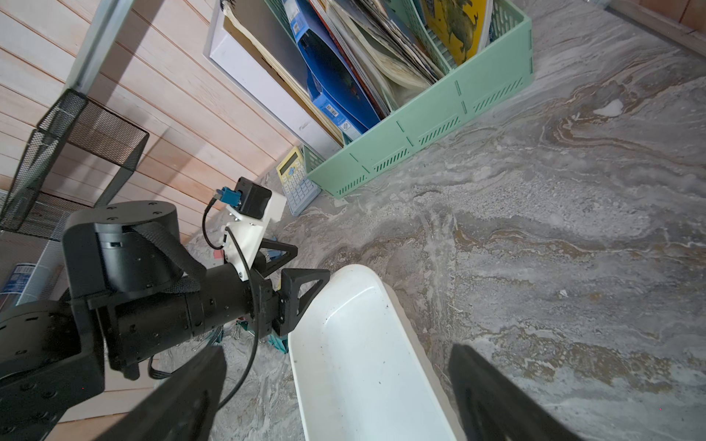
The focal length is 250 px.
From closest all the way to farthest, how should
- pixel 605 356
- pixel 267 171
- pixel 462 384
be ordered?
pixel 462 384, pixel 605 356, pixel 267 171

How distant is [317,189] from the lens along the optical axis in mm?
501

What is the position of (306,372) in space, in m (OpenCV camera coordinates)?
(-0.045, 0.198, 0.338)

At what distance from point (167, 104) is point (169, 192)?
27.3cm

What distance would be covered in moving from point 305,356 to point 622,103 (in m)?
0.468

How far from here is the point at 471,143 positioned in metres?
0.348

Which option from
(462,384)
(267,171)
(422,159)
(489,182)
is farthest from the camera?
(267,171)

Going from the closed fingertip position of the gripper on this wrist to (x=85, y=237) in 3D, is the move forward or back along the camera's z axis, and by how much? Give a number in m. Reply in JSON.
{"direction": "forward", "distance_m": 0.074}

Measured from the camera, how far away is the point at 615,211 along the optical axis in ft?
0.784

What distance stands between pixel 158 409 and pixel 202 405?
22 millimetres

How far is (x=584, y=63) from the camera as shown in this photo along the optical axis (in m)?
0.295

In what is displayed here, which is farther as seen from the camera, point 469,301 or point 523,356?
point 469,301

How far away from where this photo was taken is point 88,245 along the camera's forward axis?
171 millimetres

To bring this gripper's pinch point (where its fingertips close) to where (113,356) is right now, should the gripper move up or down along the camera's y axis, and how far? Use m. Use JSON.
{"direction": "down", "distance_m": 0.051}

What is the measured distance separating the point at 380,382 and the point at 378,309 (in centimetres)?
8.4

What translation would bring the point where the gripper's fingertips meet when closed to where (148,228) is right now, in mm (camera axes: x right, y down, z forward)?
(-142, -43, 89)

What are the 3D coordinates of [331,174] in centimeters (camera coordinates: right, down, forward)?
(-1.3, -6.7, 41.1)

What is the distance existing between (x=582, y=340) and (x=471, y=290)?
0.097 metres

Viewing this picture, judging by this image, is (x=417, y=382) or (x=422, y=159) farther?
(x=422, y=159)

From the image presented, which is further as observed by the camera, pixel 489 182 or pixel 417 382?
pixel 489 182

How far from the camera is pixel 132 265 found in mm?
185

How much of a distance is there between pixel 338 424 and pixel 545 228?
0.333 meters

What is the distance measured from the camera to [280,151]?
681mm

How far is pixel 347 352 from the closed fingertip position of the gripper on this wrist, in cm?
29.7

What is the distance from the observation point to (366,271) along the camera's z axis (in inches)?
13.61

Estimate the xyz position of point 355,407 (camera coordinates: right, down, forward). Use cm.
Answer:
(2.3, 23.6, 32.7)

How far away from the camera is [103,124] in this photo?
1.747ft
